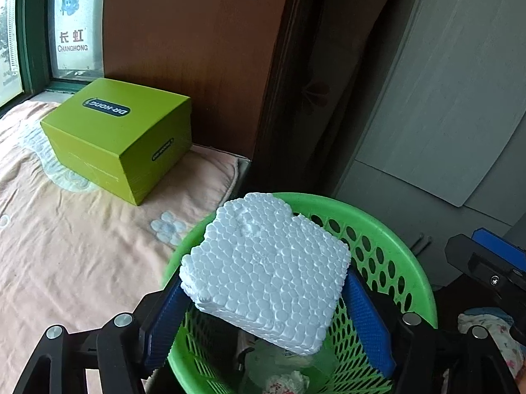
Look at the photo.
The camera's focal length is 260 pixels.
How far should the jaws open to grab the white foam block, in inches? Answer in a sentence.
To fit around the white foam block, the fingers should spread 2.4 inches.

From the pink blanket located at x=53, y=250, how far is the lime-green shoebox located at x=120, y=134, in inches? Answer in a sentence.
The estimated distance from the lime-green shoebox located at x=120, y=134 to the pink blanket located at x=53, y=250 is 6.5 inches.

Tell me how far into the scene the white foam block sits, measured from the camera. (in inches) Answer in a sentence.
Seen from the camera, the white foam block lies at a depth of 4.0 inches.

